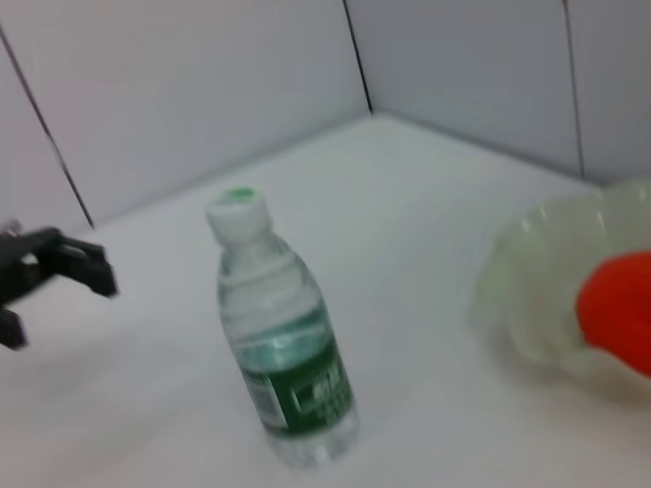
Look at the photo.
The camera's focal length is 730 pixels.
Input: Quick one: depth of the point at (x=486, y=179)?
A: 15.3 inches
B: 29.3 inches
C: 108.3 inches
D: 56.4 inches
Output: B
Input: Estimate the distance from the camera to the point at (x=333, y=444).
A: 38.3 inches
B: 17.6 inches
C: 26.0 inches
Output: B
Input: So is the point at (x=345, y=278) further from the camera than 10 inches, would you say?
A: Yes
B: No
Output: A
Input: Estimate, in the real 3D scene, the distance from the point at (x=345, y=278) to the point at (x=333, y=444).
A: 5.2 inches
B: 8.6 inches
C: 23.2 inches
D: 14.1 inches
Output: B
Input: Range to the point at (x=392, y=68)?
A: 36.7 inches
B: 120.1 inches
C: 66.4 inches
Output: A
Input: What is the true 3D distance from the point at (x=33, y=137) to the point at (x=392, y=68)?
A: 48.3 inches
B: 28.7 inches
C: 10.1 inches
D: 17.0 inches
Output: D
